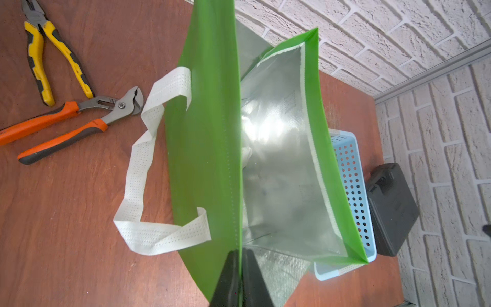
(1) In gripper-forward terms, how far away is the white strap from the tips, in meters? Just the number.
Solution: 0.038
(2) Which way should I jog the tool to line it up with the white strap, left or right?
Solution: left
